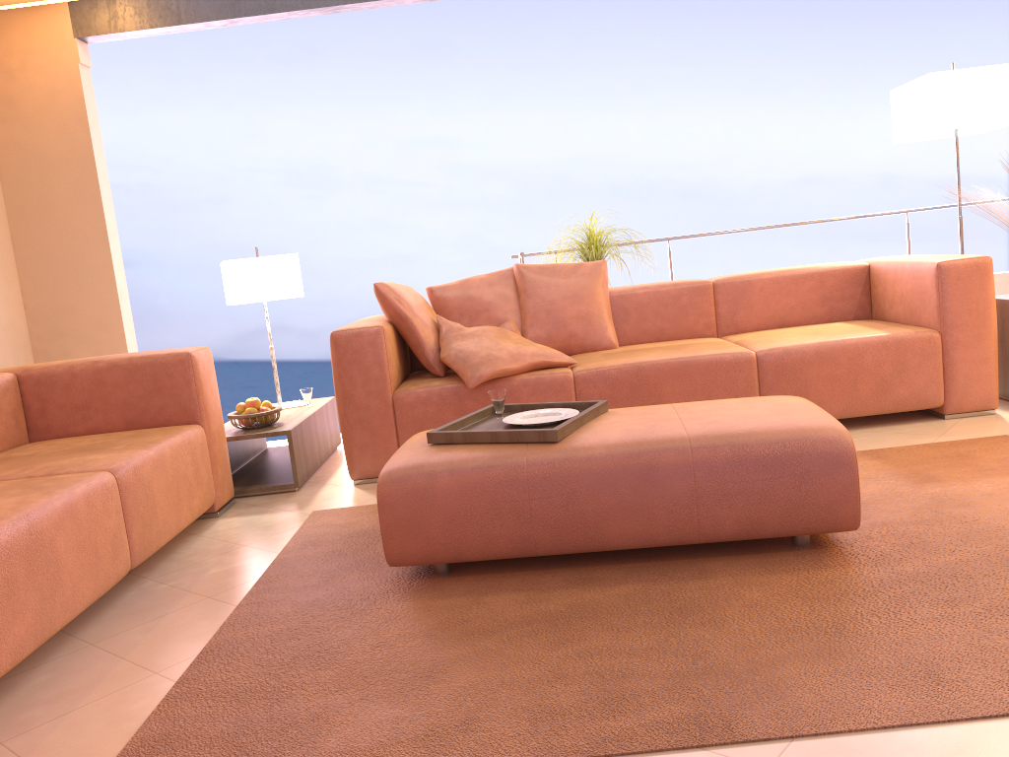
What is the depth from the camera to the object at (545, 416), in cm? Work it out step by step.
Opposite edges: (502, 418), (577, 414)
Real span parallel to the image plane ≈ 23.5 cm
Span in pixels = √((577 − 502)² + (418 − 414)²) = 75 px
Focal length ≈ 870 px
Distance from the camera = focal length × real span / span in pixels = 870 × 23.5 / 75 = 272.6 cm
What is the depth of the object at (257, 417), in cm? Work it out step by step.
Opposite edges: (226, 416), (281, 412)
Real span parallel to the image plane ≈ 24.1 cm
Span in pixels = √((281 − 226)² + (416 − 412)²) = 55 px
Distance from the camera = focal length × real span / span in pixels = 870 × 24.1 / 55 = 381.2 cm
